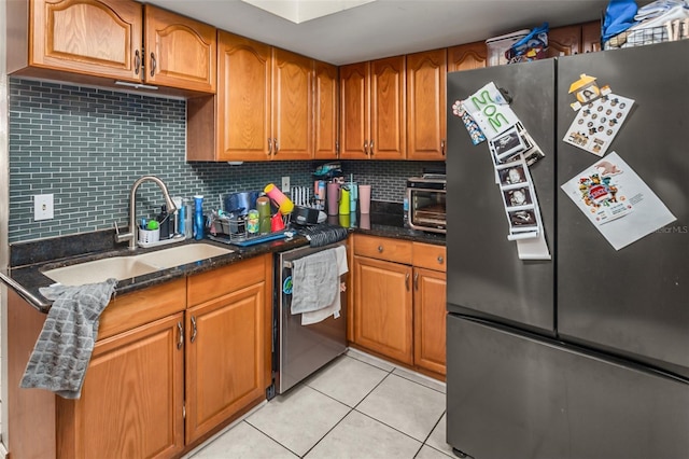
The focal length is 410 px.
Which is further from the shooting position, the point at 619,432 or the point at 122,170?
the point at 122,170

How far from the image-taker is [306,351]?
243cm

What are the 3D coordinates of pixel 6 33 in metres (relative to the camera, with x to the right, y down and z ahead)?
(-1.37, -0.80, 1.69)

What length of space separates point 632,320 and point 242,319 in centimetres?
162

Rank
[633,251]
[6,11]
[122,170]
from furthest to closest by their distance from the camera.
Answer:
[122,170] > [6,11] > [633,251]

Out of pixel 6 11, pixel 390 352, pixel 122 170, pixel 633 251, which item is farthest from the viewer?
pixel 390 352

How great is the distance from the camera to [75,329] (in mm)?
1361

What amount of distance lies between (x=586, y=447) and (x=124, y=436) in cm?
173

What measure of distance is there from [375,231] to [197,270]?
45.9 inches

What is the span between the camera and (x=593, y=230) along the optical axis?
142cm

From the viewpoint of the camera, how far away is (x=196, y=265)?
1800mm

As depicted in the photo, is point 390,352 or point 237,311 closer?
point 237,311

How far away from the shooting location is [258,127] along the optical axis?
2457mm

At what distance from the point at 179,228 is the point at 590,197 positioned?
1.99 m

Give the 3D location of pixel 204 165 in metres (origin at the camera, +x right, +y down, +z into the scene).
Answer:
(-0.85, -0.39, 2.51)

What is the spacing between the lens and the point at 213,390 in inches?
76.4

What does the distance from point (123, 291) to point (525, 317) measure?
1.50 meters

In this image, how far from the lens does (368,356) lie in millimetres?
2816

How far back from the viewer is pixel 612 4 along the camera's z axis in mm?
1680

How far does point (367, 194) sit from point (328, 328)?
1.13m

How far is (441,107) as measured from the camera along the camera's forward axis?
257 centimetres

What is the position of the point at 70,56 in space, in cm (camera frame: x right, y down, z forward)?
(-108, -68, 163)

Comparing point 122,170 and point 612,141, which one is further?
point 122,170
